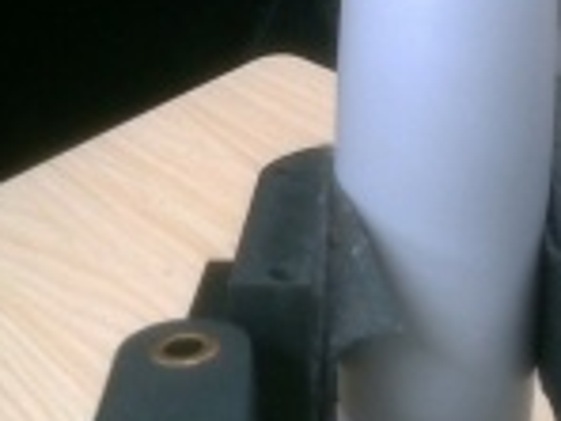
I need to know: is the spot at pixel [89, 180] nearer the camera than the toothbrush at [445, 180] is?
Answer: Nope.
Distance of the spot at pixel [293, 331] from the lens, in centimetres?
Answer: Roughly 7.4 cm.
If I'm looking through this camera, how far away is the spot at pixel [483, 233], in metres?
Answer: The camera is 0.089 m from the spot at pixel [483, 233].
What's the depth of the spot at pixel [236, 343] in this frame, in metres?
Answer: I'd estimate 0.072 m.
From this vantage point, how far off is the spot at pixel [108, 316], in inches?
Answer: 16.2 in or so.
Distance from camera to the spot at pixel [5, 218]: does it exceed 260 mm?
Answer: Yep.
